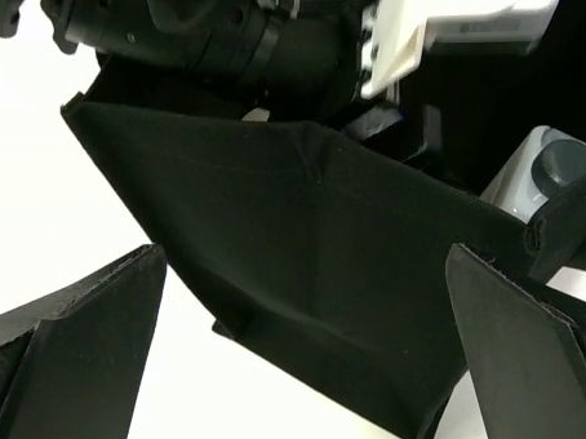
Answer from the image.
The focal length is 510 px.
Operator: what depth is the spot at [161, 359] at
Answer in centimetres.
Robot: Roughly 45.2 cm
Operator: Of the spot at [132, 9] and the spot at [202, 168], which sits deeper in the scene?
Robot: The spot at [202, 168]
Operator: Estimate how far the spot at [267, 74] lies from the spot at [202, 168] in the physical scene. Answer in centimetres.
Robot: Roughly 4.8 cm
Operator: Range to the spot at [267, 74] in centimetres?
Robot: Roughly 20.9 cm
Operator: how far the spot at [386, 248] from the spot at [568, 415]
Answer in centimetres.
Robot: Roughly 14.3 cm
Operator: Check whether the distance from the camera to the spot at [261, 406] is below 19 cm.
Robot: No
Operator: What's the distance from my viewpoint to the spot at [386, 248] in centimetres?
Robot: Roughly 22.2 cm
